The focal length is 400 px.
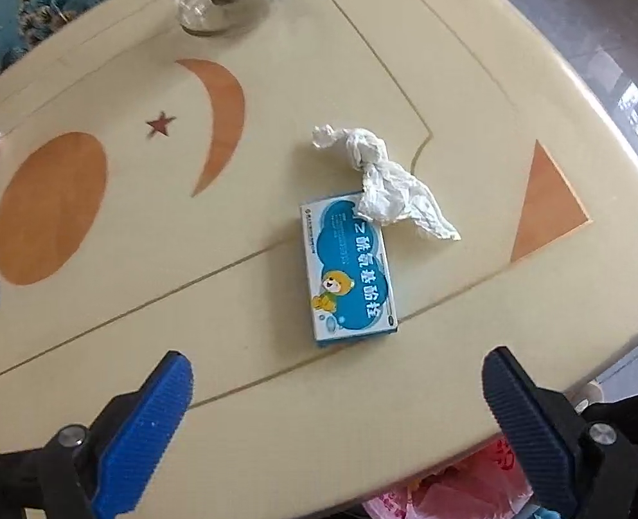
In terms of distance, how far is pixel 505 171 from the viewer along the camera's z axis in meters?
0.331

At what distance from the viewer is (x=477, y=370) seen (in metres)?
0.288

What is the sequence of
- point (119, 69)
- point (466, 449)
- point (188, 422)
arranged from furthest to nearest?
1. point (119, 69)
2. point (188, 422)
3. point (466, 449)

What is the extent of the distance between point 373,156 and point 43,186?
40.3cm

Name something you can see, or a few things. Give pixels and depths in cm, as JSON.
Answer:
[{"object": "crumpled white tissue", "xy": [386, 183], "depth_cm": 31.2}, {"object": "pink-lined trash bin", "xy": [444, 505], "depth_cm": 50.7}, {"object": "blue medicine box", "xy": [349, 273], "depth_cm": 30.0}, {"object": "cream table", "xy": [97, 350], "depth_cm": 33.3}]

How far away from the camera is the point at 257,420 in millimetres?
300

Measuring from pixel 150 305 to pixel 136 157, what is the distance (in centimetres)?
16.6

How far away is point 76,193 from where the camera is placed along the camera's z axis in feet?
1.279

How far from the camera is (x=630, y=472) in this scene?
2.06 inches

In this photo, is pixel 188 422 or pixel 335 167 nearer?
pixel 188 422

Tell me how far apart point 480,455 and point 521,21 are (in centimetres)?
66.4

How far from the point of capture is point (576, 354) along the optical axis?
277 mm

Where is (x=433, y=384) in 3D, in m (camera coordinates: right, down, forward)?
(0.088, 0.099, 0.290)

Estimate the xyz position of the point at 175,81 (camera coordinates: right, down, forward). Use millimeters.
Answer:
(-173, -209, 415)

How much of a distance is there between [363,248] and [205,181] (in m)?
0.171

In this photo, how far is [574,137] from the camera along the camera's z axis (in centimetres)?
33.2

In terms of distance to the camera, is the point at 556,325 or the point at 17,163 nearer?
the point at 556,325

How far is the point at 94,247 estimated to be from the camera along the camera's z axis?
36.5 centimetres
